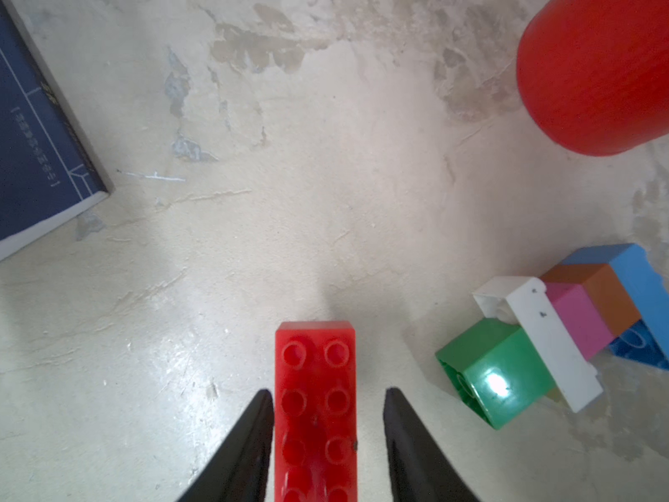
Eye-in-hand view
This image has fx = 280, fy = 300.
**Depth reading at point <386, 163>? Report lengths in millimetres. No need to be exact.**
180

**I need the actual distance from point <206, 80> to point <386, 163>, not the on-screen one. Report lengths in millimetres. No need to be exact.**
123

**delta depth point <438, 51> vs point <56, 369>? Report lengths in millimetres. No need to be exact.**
34

